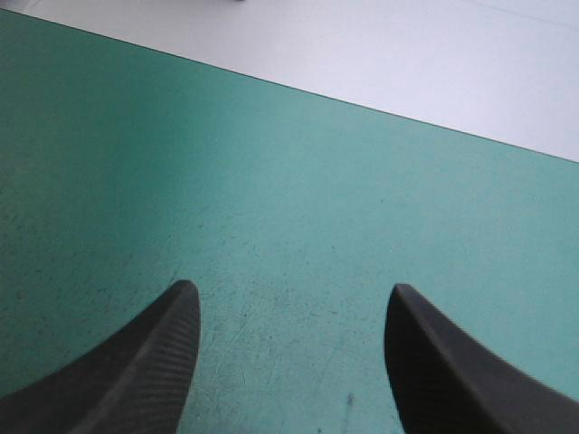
depth reading for the surface at column 52, row 261 (cm) ... 43.0
the surface at column 465, row 31 distance from lens (cm) ... 62.9
nearer item, the surface at column 80, row 250 vs the surface at column 415, row 185 ... surface at column 80, row 250
the surface at column 355, row 70 ↔ the surface at column 80, row 250 distance (cm) ... 40.9
farther of the surface at column 115, row 391 and the surface at column 355, row 70 ... surface at column 355, row 70
the surface at column 438, row 224 depth (cm) ... 51.0
